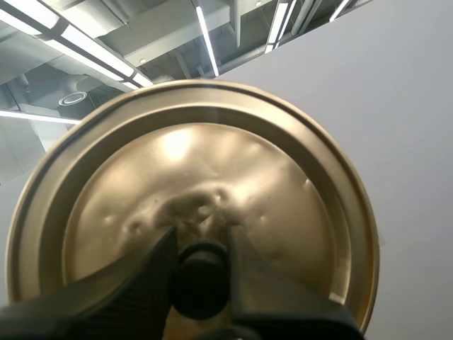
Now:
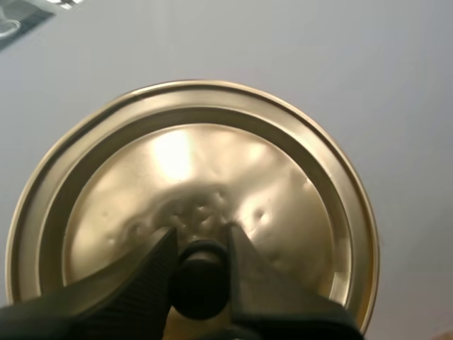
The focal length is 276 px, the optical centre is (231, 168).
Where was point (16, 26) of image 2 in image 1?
[83, 95]
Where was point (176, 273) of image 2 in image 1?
on the gripper
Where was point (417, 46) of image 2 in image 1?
[439, 145]
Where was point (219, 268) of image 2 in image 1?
on the gripper
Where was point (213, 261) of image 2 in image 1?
on the gripper
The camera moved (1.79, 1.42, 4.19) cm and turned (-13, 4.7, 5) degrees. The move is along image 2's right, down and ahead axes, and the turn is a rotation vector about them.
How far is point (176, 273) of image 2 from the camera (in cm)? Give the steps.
Match in image 1: it moves with the camera, so can't triangulate
Depth by eye ≈ 11.1 cm
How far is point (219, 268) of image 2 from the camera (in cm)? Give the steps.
Match in image 1: it moves with the camera, so can't triangulate
Depth by eye ≈ 10.9 cm
